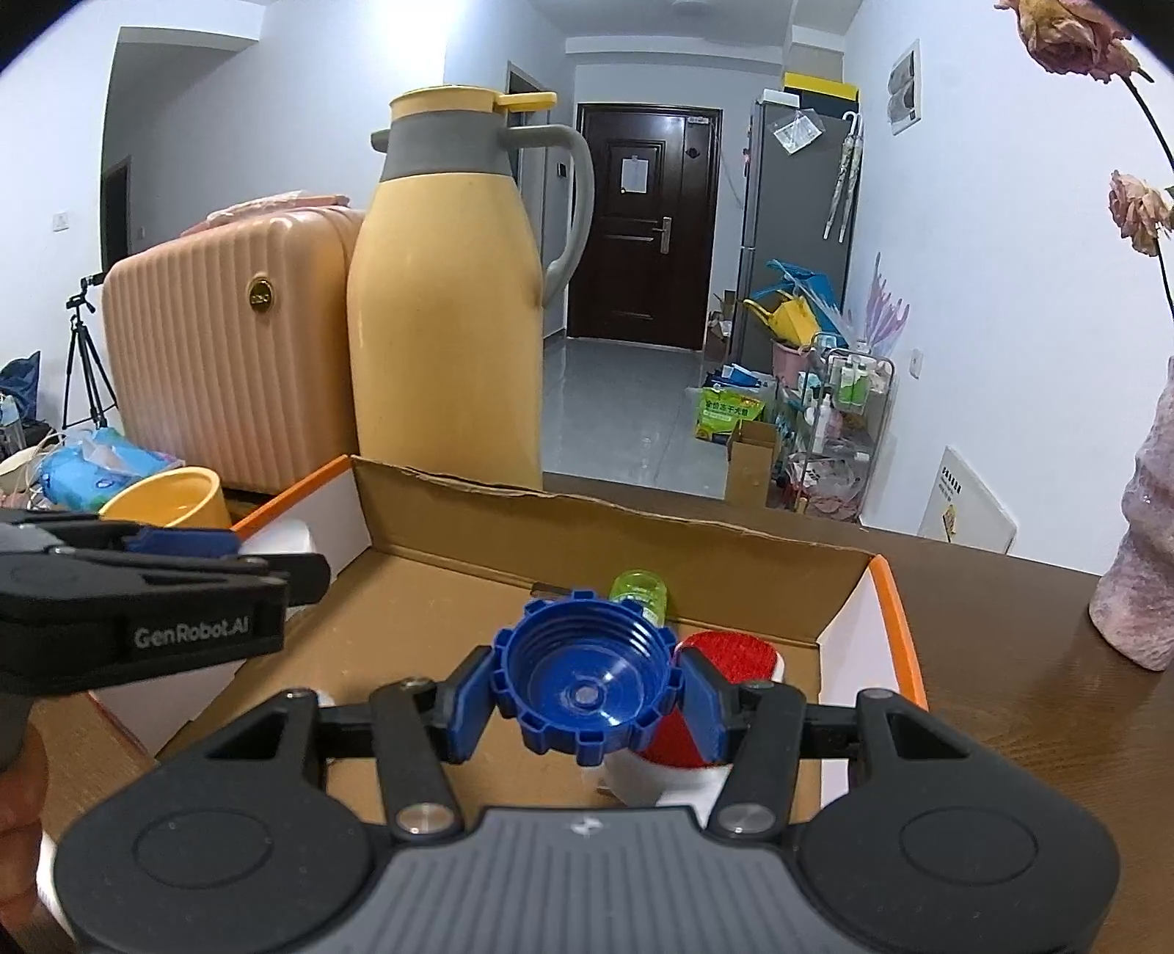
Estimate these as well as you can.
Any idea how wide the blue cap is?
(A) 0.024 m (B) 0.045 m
B
